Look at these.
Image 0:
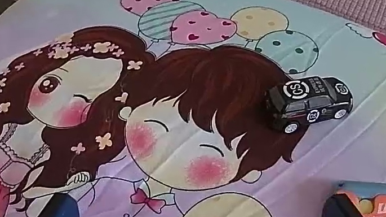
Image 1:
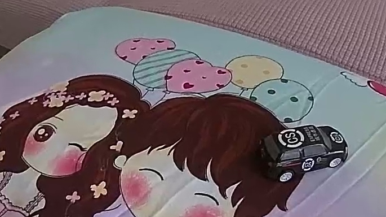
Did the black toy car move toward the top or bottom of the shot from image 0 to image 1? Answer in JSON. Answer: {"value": "bottom"}
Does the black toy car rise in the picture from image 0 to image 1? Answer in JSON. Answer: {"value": "no"}
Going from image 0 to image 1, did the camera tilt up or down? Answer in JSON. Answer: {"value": "up"}
